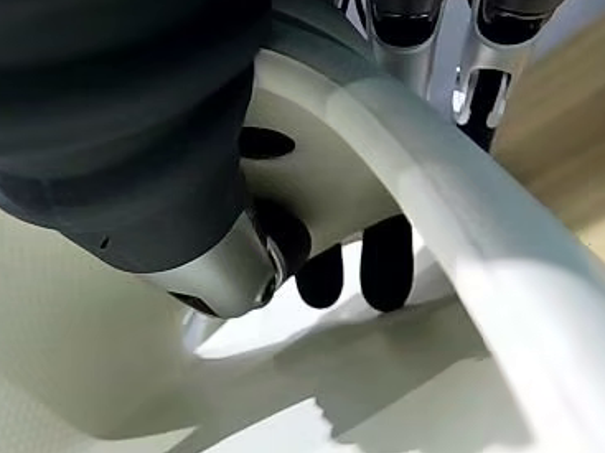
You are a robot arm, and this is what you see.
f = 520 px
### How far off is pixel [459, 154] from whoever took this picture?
I'd say 6.0 cm.

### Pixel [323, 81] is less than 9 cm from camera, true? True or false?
True.

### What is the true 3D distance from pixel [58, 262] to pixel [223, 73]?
It comes to 9.7 cm.

